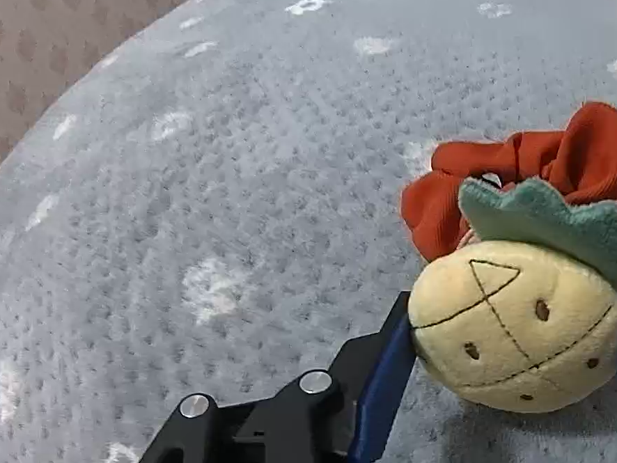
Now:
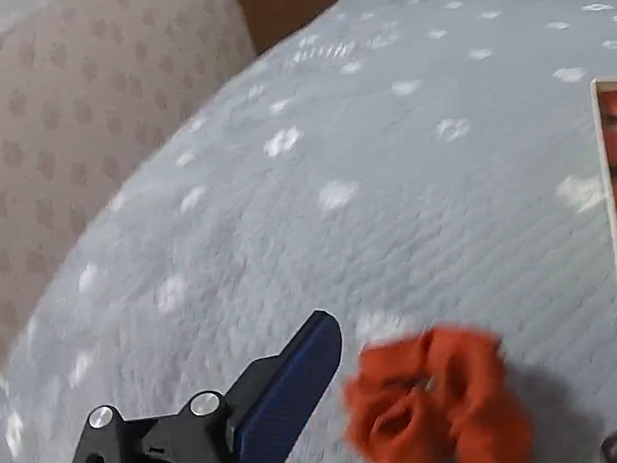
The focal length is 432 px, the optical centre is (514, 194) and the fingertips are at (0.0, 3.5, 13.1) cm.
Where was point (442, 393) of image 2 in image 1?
[561, 171]
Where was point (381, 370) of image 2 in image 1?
[467, 159]
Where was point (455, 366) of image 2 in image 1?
[579, 140]
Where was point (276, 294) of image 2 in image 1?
[305, 120]
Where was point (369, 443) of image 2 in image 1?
[454, 240]
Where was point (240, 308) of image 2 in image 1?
[258, 134]
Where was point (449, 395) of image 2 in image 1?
[567, 175]
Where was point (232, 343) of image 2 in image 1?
[243, 167]
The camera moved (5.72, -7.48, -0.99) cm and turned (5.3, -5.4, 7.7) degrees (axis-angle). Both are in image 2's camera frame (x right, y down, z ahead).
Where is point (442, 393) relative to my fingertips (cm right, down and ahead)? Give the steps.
Same point in image 1: (561, 171)
Lens distortion: too large to triangulate
Estimated depth: about 15.5 cm
Right of the camera: about -2.8 cm
Down from the camera: about 7.8 cm
From the fingertips = (right, down, depth) - fingertips = (-2.8, 7.8, 15.5) - (0.0, 3.5, 13.1) = (-2.8, 4.3, 2.4) cm
If I closed now, would that point be between the fingertips? no
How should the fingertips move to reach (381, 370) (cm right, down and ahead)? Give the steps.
Same point in image 1: (467, 159)
Lens distortion: too large to triangulate
Estimated depth: about 17.6 cm
Right of the camera: about -6.0 cm
Down from the camera: about 7.9 cm
From the fingertips = (right, down, depth) - fingertips = (-6.0, 7.9, 17.6) - (0.0, 3.5, 13.1) = (-6.0, 4.4, 4.5) cm
If I closed now, would that point be between the fingertips? no
